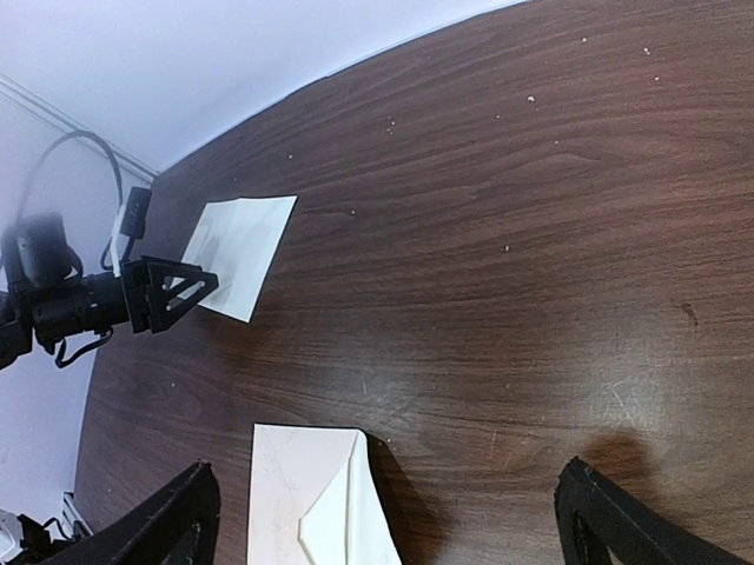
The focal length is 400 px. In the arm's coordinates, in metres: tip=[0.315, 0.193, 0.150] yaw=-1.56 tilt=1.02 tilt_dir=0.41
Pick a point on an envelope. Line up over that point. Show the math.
Envelope: pixel (315, 509)
Going straight down, the gripper lands at: (527, 474)
Error right in the picture ≈ -0.153 m
Error up in the picture ≈ -0.020 m
Picture right, in the arm's axes = (cos(yaw), sin(yaw)) = (cos(-1.56), sin(-1.56)) = (0.011, -1.000)
Picture up, in the arm's axes = (-sin(yaw), cos(yaw)) = (1.000, 0.011)
Move = error right × picture right + error up × picture up = -0.153 × (0.011, -1.000) + (-0.020) × (1.000, 0.011) = (-0.022, 0.153) m
Target = tip + move = (0.315, 0.193) + (-0.022, 0.153) = (0.293, 0.346) m
Length of the move = √((-0.022)² + 0.153²) = 0.155 m
Lined up before moving (within 0.02 m)? 0.155 ≥ 0.02, so no
